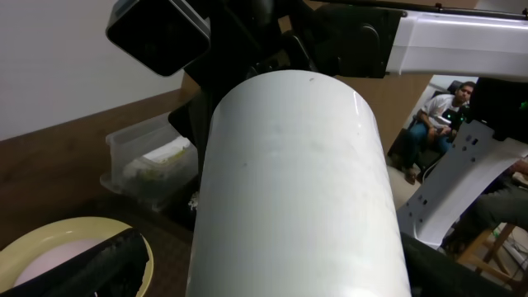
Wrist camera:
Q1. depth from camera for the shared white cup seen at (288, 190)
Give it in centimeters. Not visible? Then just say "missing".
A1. 7.1

